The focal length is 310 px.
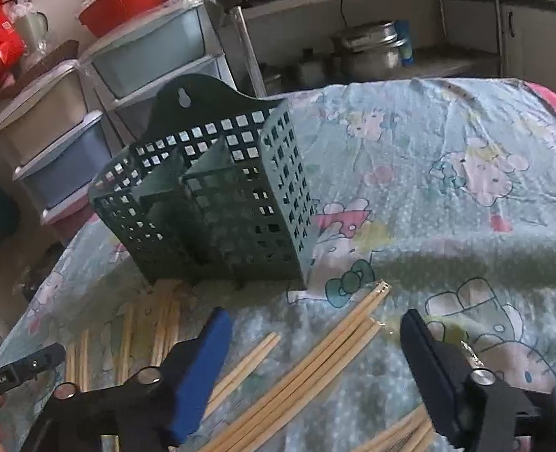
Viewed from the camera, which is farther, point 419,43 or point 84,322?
point 419,43

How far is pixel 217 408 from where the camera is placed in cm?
17.6

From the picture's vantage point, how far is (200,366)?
85 millimetres

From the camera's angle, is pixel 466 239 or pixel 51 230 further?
pixel 51 230

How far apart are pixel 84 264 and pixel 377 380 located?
1.291ft

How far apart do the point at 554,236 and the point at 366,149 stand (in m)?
0.235

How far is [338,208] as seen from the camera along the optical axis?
0.947 feet

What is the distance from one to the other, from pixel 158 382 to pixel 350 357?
0.447 feet

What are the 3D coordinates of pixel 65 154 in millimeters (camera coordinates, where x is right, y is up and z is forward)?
(-581, 195, 685)

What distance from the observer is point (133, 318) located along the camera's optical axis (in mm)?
265

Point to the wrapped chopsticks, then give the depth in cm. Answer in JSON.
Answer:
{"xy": [303, 384], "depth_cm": 17.3}

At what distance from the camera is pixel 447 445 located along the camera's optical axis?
11.4cm

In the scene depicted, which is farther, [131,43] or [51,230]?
[51,230]

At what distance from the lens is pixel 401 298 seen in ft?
0.643

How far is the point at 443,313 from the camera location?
6.86 inches

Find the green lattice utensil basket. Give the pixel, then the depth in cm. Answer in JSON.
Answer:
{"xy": [212, 203], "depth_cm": 20.5}

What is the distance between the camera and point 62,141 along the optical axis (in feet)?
2.160

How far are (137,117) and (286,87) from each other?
53.4cm

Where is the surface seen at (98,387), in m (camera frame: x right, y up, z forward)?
(-0.163, -0.137, 0.214)

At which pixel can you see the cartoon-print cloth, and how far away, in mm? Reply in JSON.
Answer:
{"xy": [495, 186], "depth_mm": 241}
